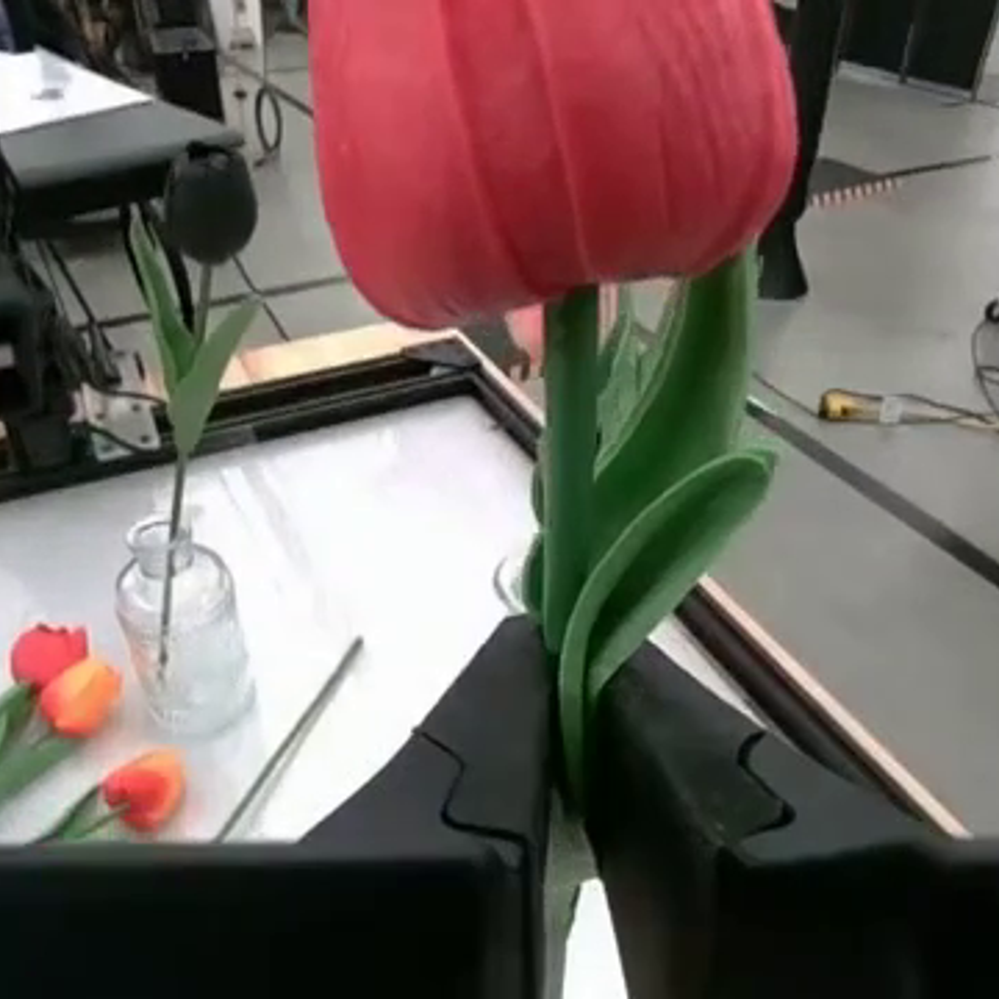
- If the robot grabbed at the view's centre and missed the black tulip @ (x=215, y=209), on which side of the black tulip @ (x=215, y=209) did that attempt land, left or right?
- Right
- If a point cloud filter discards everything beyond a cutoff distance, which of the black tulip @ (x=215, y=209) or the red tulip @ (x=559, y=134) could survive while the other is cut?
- The red tulip
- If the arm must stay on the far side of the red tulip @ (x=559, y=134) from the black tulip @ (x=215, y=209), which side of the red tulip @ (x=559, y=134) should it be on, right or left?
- Right
